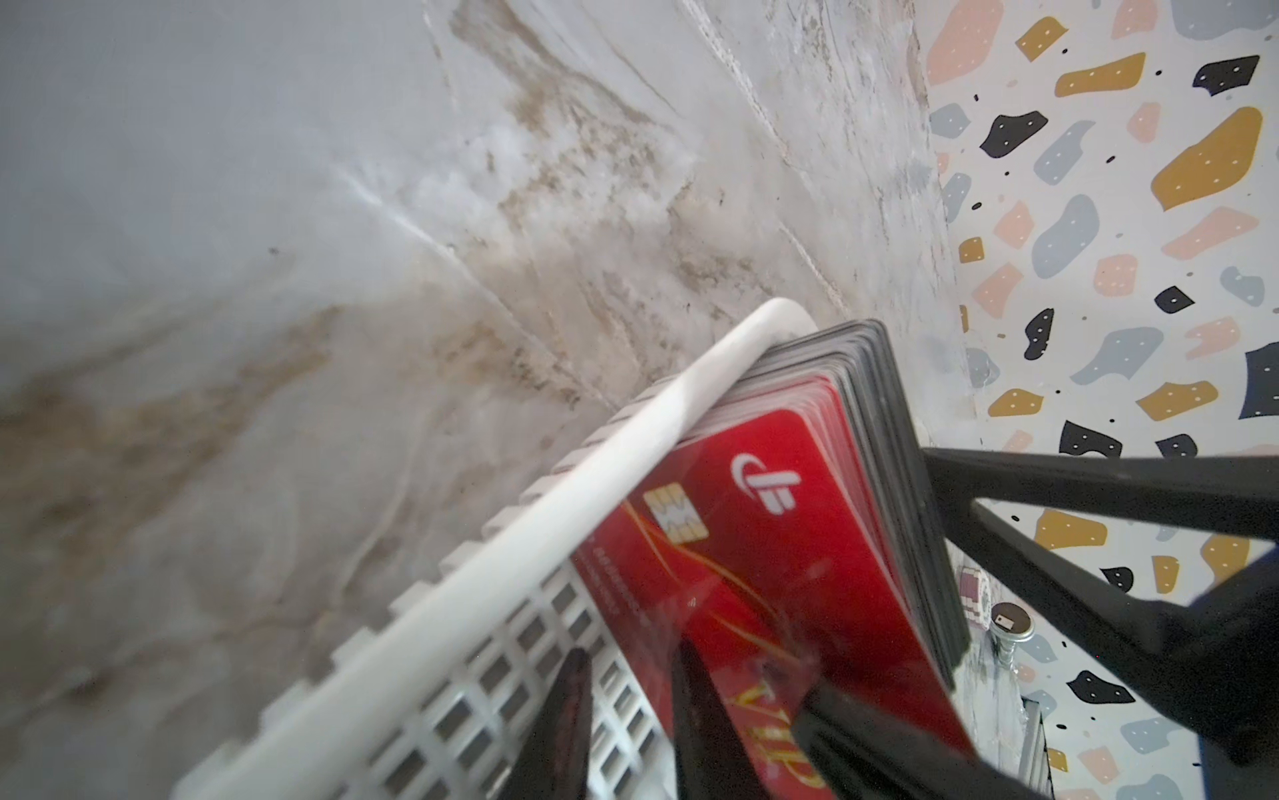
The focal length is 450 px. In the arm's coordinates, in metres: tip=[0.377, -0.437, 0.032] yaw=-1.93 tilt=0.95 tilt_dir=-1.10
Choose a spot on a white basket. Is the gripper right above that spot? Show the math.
White basket: at (441, 745)
Spot straight below the gripper: (603, 659)
Gap right in the image ≈ -0.036 m
Gap up in the image ≈ -0.006 m
Image right, in the arm's axes = (cos(yaw), sin(yaw)) = (cos(-1.93), sin(-1.93)) = (-0.352, -0.936)
Image up, in the arm's axes = (-sin(yaw), cos(yaw)) = (0.936, -0.352)
Move = gap right · image right + gap up · image up = -0.036 · (-0.352, -0.936) + (-0.006) · (0.936, -0.352) = (0.007, 0.036) m
New position = tip + move = (0.377, -0.437) + (0.007, 0.036) = (0.384, -0.401) m
Length of the move = √(0.007² + 0.036²) = 0.037 m
Lined up (within 0.02 m)? 0.037 ≥ 0.02, so no
